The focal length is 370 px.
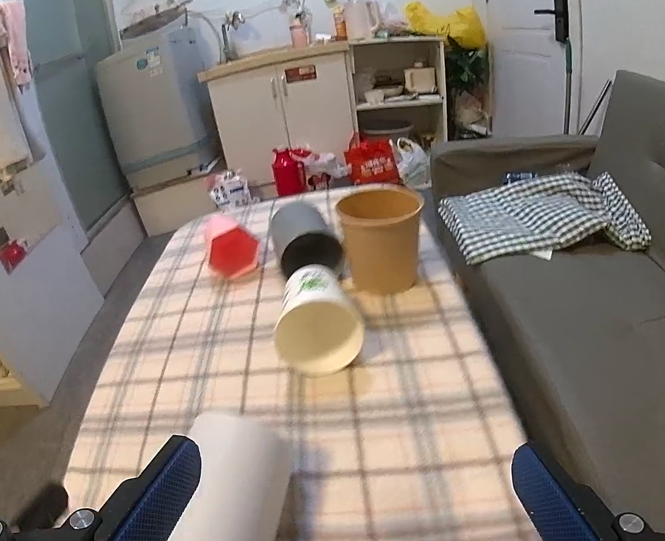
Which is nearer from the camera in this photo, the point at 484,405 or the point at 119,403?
the point at 484,405

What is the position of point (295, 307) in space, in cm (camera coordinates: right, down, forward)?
(-2.8, 2.7, 28.0)

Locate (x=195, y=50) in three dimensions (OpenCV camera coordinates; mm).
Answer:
(-780, -1279, 1762)

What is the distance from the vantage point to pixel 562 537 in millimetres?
58

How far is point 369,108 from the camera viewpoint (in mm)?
1847

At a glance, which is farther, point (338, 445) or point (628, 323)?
point (628, 323)

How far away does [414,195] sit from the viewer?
0.375m

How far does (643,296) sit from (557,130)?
1.019 meters

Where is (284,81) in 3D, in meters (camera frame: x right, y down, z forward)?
(-0.251, -0.963, 1.710)

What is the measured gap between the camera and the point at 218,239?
0.432 m

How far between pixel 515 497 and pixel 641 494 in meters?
0.333

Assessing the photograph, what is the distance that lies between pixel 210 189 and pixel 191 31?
97.7cm

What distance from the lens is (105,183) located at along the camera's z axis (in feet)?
5.565

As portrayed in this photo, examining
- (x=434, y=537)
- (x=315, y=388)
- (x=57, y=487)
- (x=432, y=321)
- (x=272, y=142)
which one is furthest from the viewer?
(x=272, y=142)

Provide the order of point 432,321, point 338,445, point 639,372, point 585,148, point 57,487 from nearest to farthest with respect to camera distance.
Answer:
point 57,487 < point 338,445 < point 432,321 < point 639,372 < point 585,148

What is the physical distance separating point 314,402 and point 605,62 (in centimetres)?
137.8

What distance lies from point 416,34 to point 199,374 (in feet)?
6.600

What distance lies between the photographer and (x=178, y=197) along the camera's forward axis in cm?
191.2

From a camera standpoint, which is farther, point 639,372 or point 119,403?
point 639,372

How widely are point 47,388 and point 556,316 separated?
1.562 meters

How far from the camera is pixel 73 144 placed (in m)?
1.419

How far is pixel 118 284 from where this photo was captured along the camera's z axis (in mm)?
1628

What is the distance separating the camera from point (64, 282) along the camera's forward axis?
4.105 feet
